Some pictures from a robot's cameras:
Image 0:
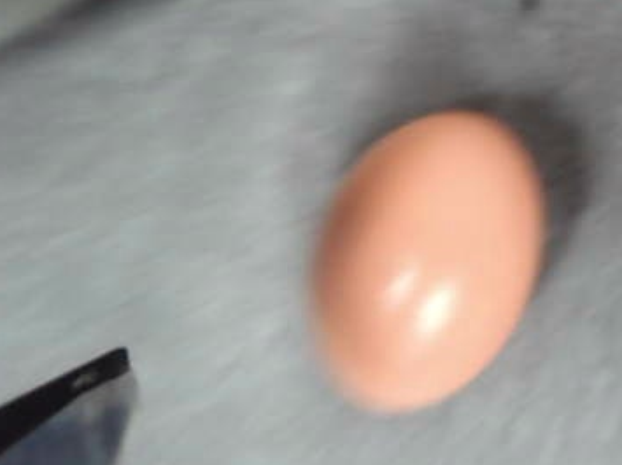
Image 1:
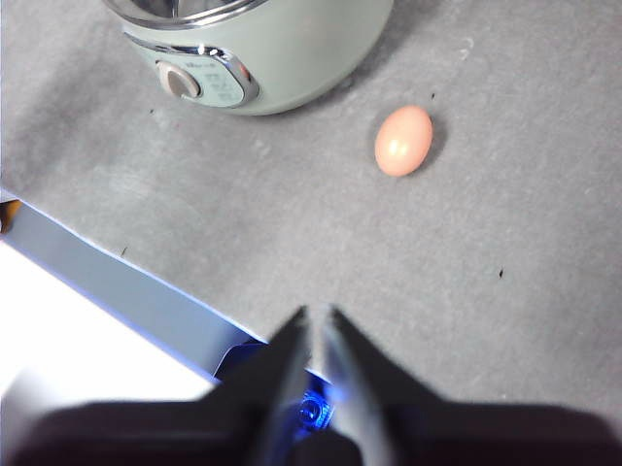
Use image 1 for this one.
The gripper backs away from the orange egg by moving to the left.
